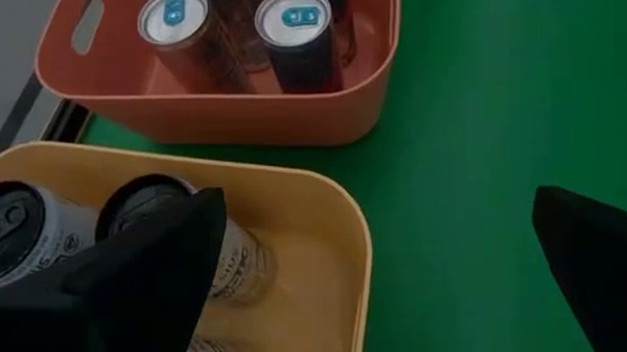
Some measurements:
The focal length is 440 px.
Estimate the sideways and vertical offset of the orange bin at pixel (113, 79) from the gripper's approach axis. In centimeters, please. 21.9 centimeters left; 3.8 centimeters down
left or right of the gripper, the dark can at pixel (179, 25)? left
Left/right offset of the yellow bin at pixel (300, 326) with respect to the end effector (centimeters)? 3.7 centimeters left
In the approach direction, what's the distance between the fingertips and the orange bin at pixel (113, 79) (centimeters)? roughly 30.4 centimeters
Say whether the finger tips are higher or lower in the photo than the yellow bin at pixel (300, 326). higher
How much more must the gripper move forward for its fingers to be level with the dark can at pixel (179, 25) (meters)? roughly 0.229 meters
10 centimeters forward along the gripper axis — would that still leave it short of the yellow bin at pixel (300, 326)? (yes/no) yes
